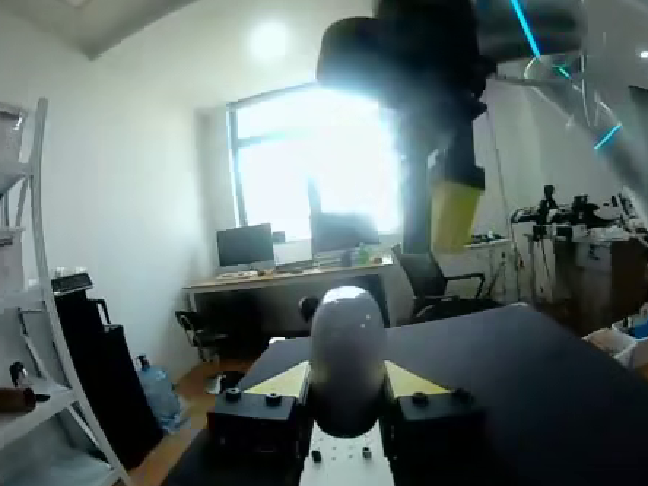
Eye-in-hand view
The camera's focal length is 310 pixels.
Q1. What's nearer the camera in this picture, the white wall at [129, 155] or point [159, 473]?
A1. point [159, 473]

Q2. What's the straight distance from point [151, 199] over to the white wall at [129, 155]? Roughly is fine. Don't use digits.
A2. forty-two centimetres

Q3. Work out whether point [117, 158] or point [568, 181] is the more distant one.
A3. point [568, 181]

Q4. does point [151, 199] exceed 470 centimetres in distance from the camera
A4. no

